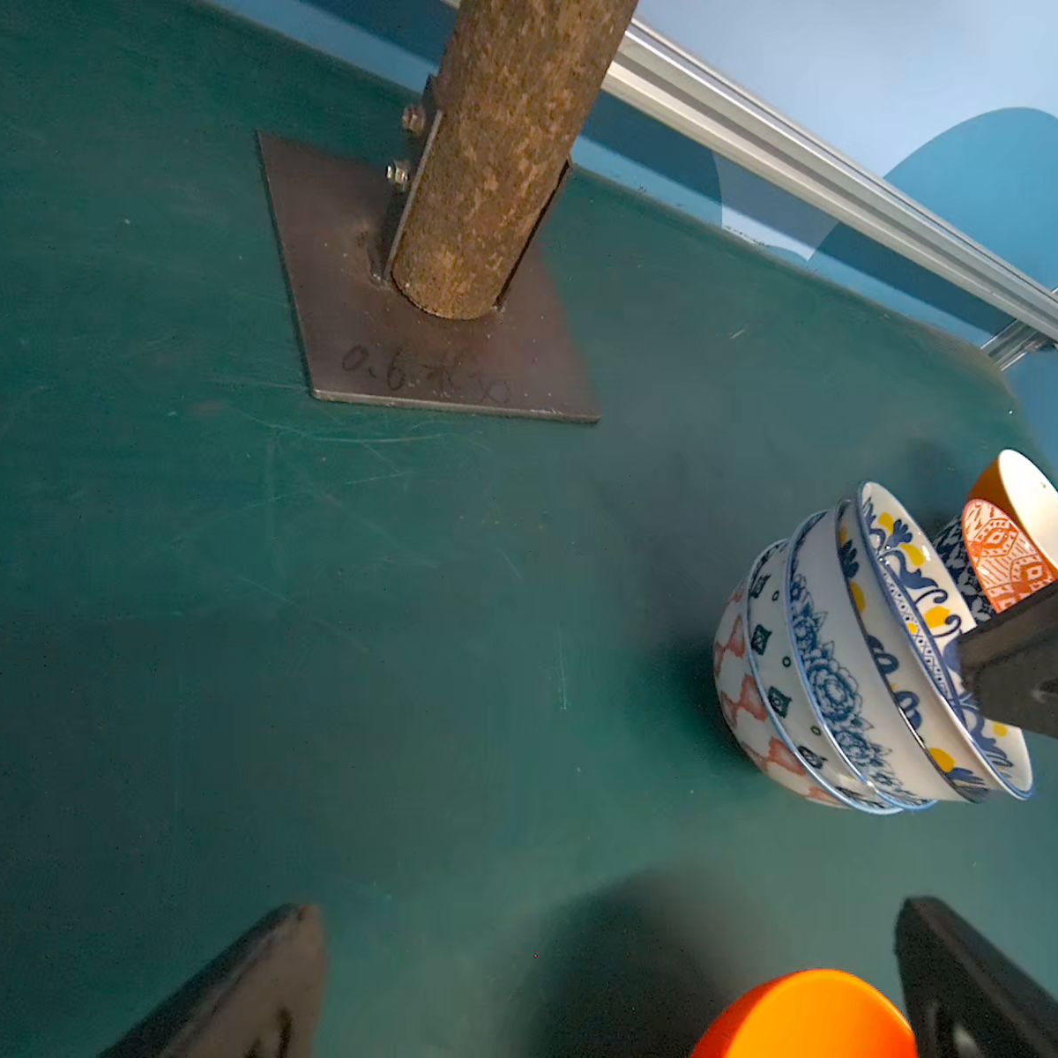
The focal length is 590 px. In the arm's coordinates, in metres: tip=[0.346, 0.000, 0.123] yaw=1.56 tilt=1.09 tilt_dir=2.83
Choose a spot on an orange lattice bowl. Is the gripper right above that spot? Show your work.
Orange lattice bowl: at (1004, 553)
Where the gripper would land: (424, 926)
Error right in the picture ≈ 0.366 m
Error up in the picture ≈ 0.220 m
Picture right, in the arm's axes = (cos(yaw), sin(yaw)) = (cos(1.56), sin(1.56)) = (0.011, 1.000)
Picture up, in the arm's axes = (-sin(yaw), cos(yaw)) = (-1.000, 0.011)
Move = error right × picture right + error up × picture up = 0.366 × (0.011, 1.000) + 0.220 × (-1.000, 0.011) = (-0.216, 0.368) m
Goal = tip + move = (0.346, 0.000) + (-0.216, 0.368) = (0.130, 0.368) m
Distance to move = √((-0.216)² + 0.368²) = 0.427 m
Lined up (within 0.02 m)? 0.427 ≥ 0.02, so no
